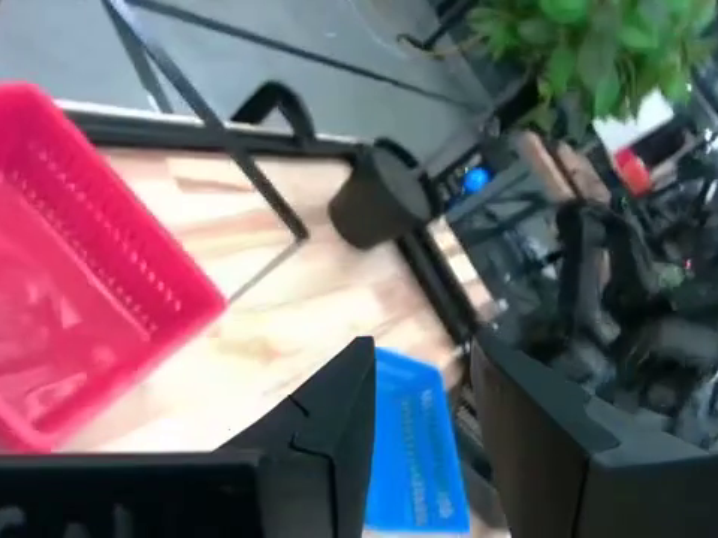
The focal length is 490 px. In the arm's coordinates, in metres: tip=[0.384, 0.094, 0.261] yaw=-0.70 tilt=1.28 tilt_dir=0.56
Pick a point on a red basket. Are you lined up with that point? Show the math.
Red basket: at (15, 254)
Going straight down, the gripper lands: below the picture
Gap right in the picture ≈ -0.082 m
Gap up in the picture ≈ 0.127 m
Picture right, in the arm's axes = (cos(yaw), sin(yaw)) = (cos(-0.70), sin(-0.70)) = (0.765, -0.644)
Picture up, in the arm's axes = (-sin(yaw), cos(yaw)) = (0.644, 0.765)
Move = gap right × picture right + gap up × picture up = -0.082 × (0.765, -0.644) + 0.127 × (0.644, 0.765) = (0.019, 0.150) m
New position = tip + move = (0.384, 0.094) + (0.019, 0.150) = (0.403, 0.244) m
Distance to move = √(0.019² + 0.150²) = 0.151 m
Lined up (within 0.02 m)? 0.151 ≥ 0.02, so no
